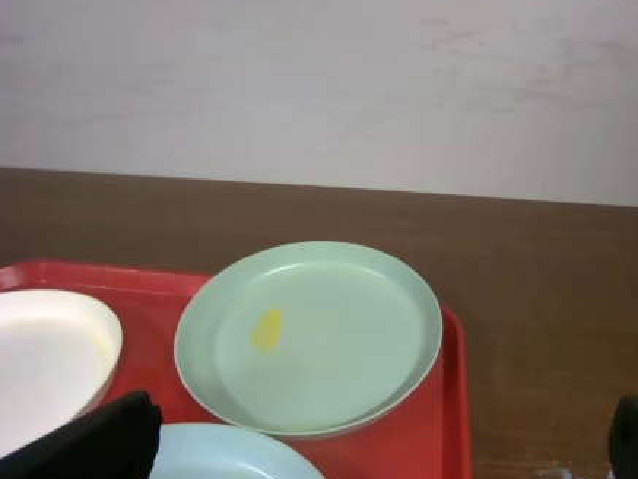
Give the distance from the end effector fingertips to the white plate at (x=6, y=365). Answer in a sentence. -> The white plate at (x=6, y=365) is located 35.4 centimeters from the end effector's fingertips.
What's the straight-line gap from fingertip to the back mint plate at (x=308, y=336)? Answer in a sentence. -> The Euclidean distance from the gripper fingertips to the back mint plate at (x=308, y=336) is 26.4 centimeters.
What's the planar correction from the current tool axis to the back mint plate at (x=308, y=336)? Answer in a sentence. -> The sideways and vertical offset from the gripper's axis to the back mint plate at (x=308, y=336) is 5.5 centimeters left and 13.7 centimeters down.
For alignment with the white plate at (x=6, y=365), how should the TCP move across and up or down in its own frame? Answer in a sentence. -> In the gripper's own frame, pointing the fingers straight at the white plate at (x=6, y=365) calls for a shift of 26.3 centimeters left and 14.3 centimeters down.
